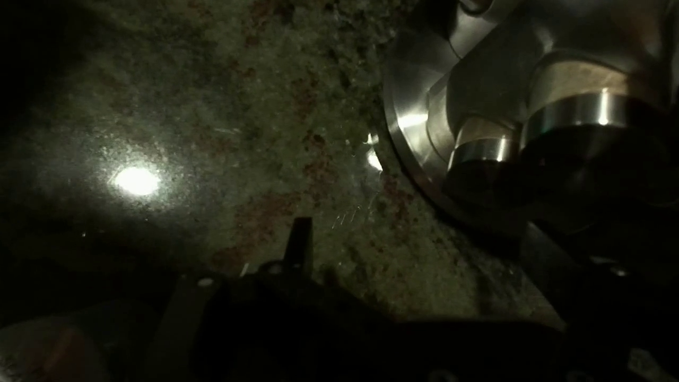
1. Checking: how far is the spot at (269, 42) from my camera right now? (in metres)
0.259 metres.
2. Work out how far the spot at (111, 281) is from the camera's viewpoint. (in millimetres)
Roughly 210 millimetres.
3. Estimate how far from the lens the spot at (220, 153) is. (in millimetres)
Depth: 238 millimetres.
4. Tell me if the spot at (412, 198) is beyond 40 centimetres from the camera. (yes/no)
no
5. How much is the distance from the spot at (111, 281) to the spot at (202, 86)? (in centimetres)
The distance is about 12.4 centimetres.
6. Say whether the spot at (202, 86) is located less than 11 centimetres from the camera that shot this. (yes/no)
no
